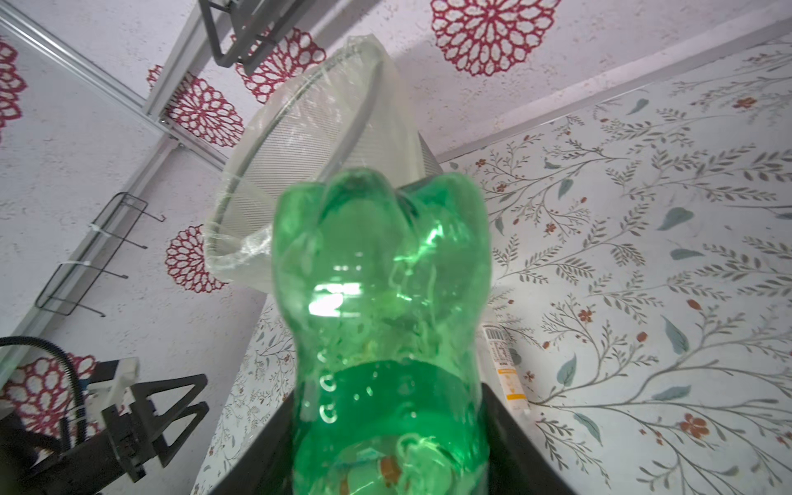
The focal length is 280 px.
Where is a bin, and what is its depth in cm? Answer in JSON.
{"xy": [300, 150], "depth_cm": 40.5}
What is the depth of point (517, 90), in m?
0.474
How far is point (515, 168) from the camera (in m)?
0.448
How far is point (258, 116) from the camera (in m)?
0.369
